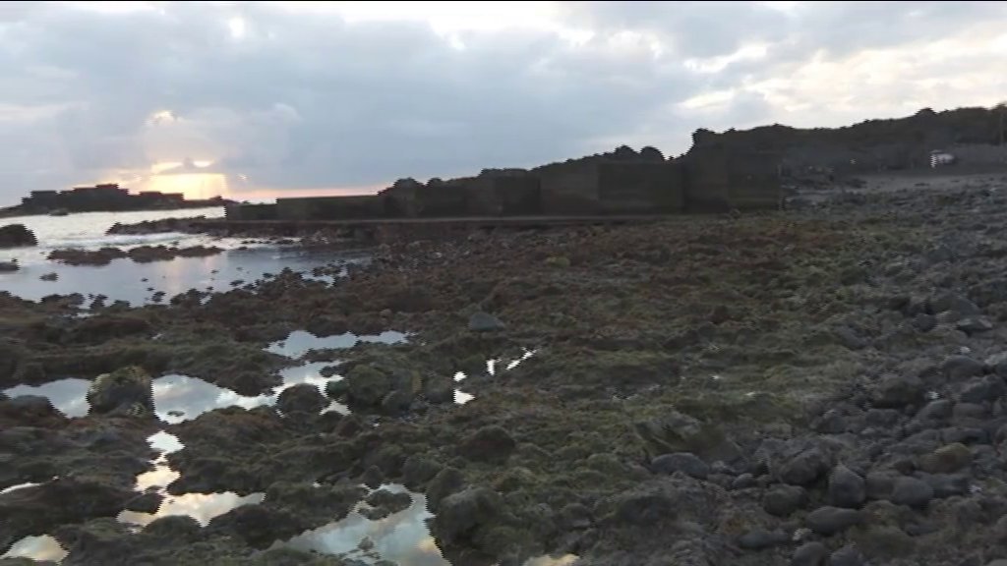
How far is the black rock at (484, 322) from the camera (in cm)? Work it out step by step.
Endpoints: (467, 323), (504, 324)
Actual span ≈ 33.5 cm
Span in pixels = √((504 - 467)² + (324 - 323)²) = 37 px
Focal length ≈ 760 px
Distance = focal length · actual span / span in pixels = 760 · 33.5 / 37 = 688.1 cm
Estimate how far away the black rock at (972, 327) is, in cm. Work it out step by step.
Endpoints: (956, 328), (989, 321)
Actual span ≈ 23.5 cm
Span in pixels = √((989 - 956)² + (328 - 321)²) = 34 px
Distance = focal length · actual span / span in pixels = 760 · 23.5 / 34 = 525.3 cm
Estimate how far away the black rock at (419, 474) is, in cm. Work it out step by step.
Endpoints: (401, 469), (441, 469)
Actual span ≈ 20.4 cm
Span in pixels = 441 - 401 = 40 px
Distance = focal length · actual span / span in pixels = 760 · 20.4 / 40 = 387.6 cm
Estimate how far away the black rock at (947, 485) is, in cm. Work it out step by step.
Endpoints: (921, 479), (967, 478)
Actual span ≈ 18.0 cm
Span in pixels = √((967 - 921)² + (479 - 478)²) = 46 px
Distance = focal length · actual span / span in pixels = 760 · 18.0 / 46 = 297.4 cm
